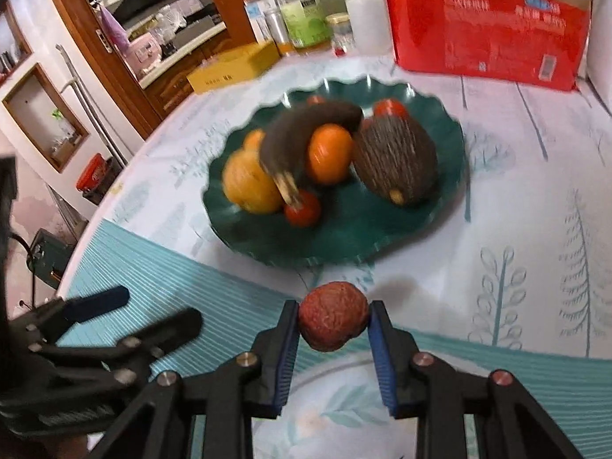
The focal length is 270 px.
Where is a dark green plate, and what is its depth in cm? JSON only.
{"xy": [359, 239], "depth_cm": 17.8}
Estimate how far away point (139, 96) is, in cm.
81.6
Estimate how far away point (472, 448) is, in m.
0.104
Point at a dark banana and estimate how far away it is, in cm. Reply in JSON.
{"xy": [307, 128], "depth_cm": 19.2}
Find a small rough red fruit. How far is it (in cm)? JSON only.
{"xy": [334, 321], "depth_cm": 10.3}
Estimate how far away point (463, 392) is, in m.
0.063
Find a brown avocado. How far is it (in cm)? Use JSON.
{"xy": [397, 159], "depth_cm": 15.7}
